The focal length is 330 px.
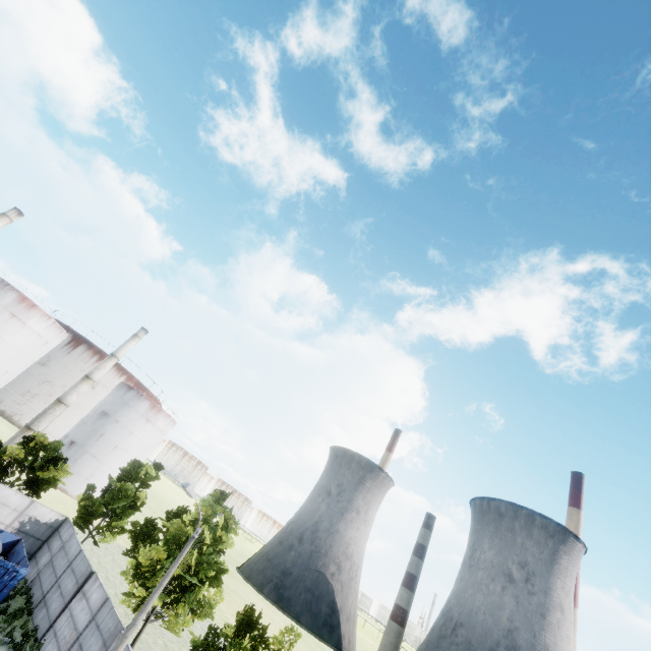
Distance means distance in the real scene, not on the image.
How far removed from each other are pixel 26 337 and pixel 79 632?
4405 cm

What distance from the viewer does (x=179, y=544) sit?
66.6ft

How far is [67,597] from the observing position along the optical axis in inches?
768

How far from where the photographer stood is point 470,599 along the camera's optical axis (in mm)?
68062

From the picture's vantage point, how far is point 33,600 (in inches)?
822

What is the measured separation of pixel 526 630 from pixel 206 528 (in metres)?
75.4

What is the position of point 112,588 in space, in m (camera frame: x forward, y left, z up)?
(30.62, 20.05, -24.74)

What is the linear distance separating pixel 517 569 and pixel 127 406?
8401 centimetres

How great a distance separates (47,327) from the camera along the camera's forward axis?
48.4 metres

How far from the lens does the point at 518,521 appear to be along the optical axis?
73.4m

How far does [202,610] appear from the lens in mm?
19422

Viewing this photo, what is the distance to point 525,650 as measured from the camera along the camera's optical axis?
59062 mm

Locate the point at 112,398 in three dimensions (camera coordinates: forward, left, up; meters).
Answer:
(57.66, 37.75, -12.88)

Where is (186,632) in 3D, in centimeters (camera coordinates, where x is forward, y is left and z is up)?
(3247, 1385, -3059)

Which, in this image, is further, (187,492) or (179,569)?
(179,569)

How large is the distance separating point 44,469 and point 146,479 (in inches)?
316

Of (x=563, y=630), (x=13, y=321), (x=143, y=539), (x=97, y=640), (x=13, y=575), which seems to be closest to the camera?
(x=97, y=640)

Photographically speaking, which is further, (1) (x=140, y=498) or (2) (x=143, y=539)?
(1) (x=140, y=498)

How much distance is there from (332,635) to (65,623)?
84200 mm

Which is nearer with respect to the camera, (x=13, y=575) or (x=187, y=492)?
(x=187, y=492)

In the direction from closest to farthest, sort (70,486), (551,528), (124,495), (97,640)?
(97,640) → (124,495) → (70,486) → (551,528)

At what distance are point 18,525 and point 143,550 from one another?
13.3m

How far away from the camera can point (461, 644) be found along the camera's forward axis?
6216 centimetres
